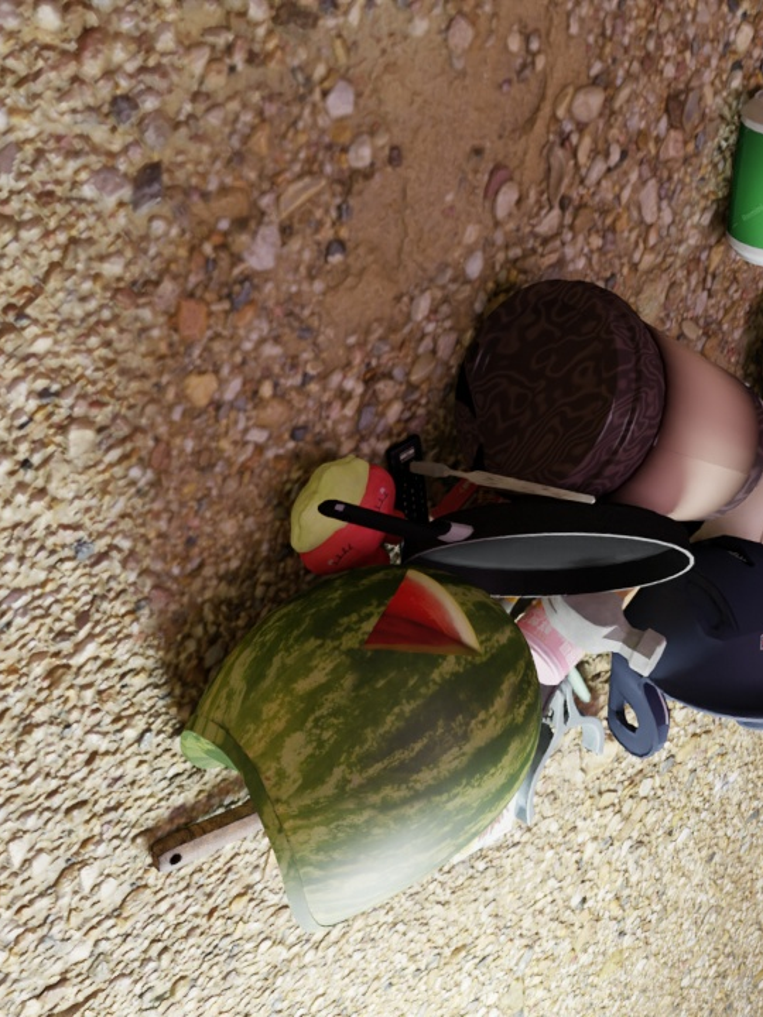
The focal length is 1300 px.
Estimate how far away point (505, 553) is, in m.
0.933
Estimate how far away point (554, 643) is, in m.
1.159
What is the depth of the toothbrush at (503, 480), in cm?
93.4
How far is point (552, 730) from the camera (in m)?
1.341
